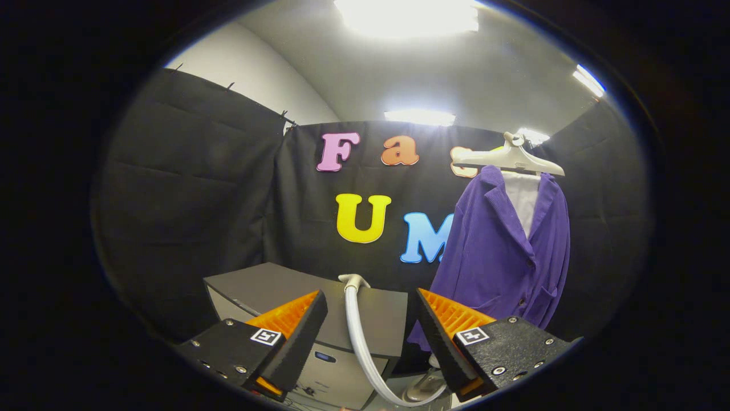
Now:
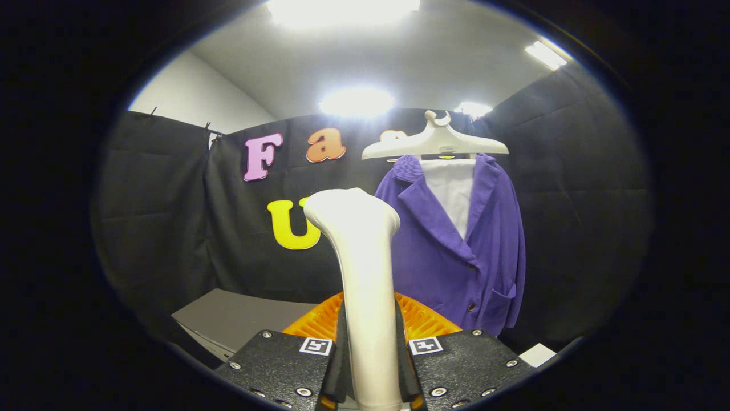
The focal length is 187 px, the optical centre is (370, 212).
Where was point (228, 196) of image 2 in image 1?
[298, 181]
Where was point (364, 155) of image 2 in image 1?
[455, 159]
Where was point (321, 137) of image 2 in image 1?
[397, 143]
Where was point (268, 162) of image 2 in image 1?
[343, 157]
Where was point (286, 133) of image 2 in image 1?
[364, 134]
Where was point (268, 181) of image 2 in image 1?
[341, 175]
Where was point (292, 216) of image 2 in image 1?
[359, 210]
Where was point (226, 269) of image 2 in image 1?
[275, 250]
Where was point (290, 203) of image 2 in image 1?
[359, 198]
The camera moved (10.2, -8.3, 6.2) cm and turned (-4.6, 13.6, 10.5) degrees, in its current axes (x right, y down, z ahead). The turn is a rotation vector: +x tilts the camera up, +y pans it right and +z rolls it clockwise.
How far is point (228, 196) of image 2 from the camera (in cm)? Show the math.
Same point in image 1: (298, 181)
Lens distortion: too large to triangulate
Depth by eye ≈ 87.1 cm
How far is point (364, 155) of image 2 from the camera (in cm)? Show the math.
Same point in image 1: (455, 159)
Lens distortion: too large to triangulate
Depth by eye ≈ 42.5 cm
